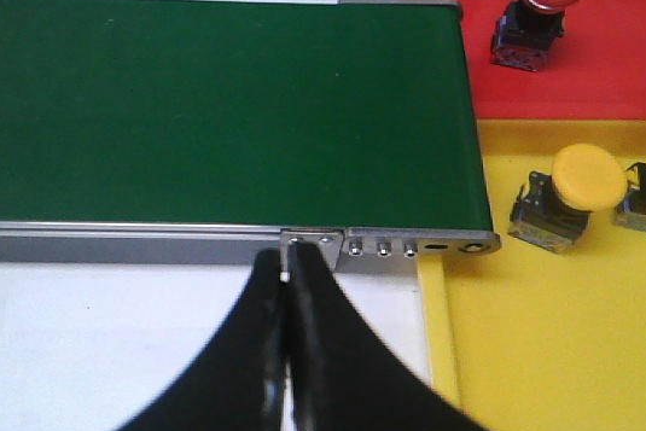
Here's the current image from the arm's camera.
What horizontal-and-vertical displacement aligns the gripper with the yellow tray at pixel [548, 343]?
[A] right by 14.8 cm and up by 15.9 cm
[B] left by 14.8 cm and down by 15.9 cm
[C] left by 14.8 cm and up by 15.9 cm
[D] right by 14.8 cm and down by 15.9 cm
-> [D]
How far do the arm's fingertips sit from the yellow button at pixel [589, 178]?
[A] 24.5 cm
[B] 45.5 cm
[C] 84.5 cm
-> [A]
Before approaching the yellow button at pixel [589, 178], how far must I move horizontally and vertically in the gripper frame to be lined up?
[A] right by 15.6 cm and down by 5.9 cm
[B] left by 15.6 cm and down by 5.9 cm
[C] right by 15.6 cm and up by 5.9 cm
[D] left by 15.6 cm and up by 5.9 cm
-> [A]
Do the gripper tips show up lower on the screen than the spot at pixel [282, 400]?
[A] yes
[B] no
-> [B]
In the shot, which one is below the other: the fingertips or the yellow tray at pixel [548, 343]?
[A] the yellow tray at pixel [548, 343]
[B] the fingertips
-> [A]
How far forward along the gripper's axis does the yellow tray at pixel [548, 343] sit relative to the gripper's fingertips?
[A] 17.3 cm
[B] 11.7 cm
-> [A]
